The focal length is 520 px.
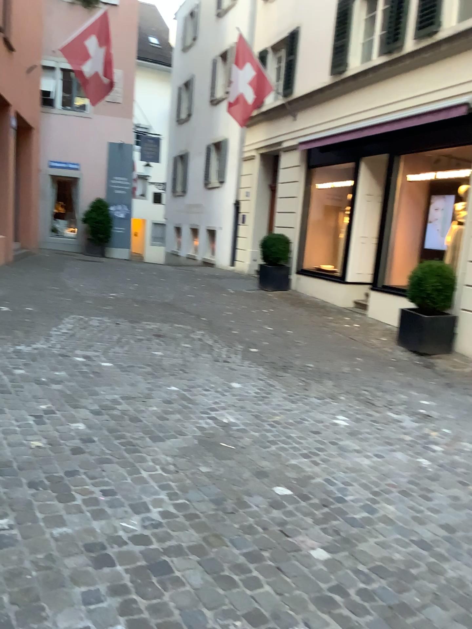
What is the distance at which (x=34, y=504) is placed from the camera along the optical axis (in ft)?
7.50

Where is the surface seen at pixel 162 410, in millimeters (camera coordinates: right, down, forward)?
(-529, 747, 3795)

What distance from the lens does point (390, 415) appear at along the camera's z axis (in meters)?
4.70

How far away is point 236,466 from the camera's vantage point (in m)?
3.06

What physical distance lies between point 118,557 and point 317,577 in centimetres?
81

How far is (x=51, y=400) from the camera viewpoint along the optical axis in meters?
3.59

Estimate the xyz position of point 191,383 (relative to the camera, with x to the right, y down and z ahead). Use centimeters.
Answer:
(-38, 67, 462)

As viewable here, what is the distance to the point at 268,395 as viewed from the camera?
15.2ft

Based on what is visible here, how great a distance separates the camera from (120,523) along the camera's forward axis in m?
2.25

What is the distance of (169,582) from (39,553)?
0.50 meters

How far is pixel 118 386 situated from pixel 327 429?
1.69 metres

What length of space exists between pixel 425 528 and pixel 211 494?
44.8 inches

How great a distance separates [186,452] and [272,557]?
1.03m

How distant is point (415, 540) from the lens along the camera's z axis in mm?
2588

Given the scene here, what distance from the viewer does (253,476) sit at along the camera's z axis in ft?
9.75

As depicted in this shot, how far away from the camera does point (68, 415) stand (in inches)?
133

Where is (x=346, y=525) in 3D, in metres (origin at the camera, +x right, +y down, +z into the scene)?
(0.56, 1.09, 2.61)
